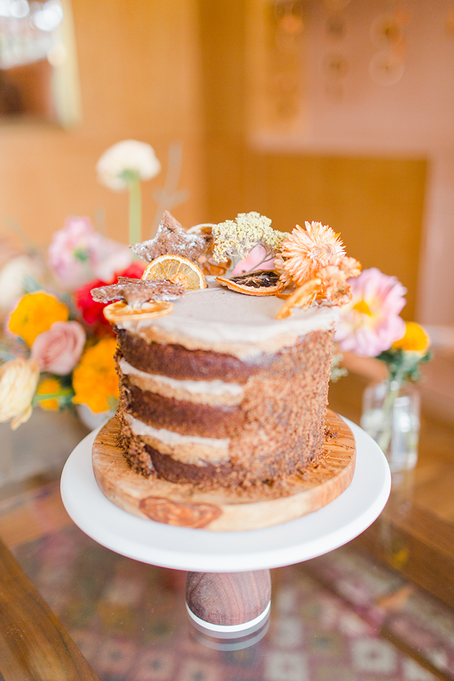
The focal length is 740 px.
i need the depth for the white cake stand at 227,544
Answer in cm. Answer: 52.6 cm
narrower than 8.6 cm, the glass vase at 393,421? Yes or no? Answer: yes
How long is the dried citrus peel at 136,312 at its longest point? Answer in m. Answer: 0.051 m
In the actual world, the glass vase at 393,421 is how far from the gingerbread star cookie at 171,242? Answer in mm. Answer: 361 mm
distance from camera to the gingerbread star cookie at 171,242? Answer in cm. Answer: 63.8 cm
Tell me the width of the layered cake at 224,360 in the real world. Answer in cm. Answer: 19.1 cm
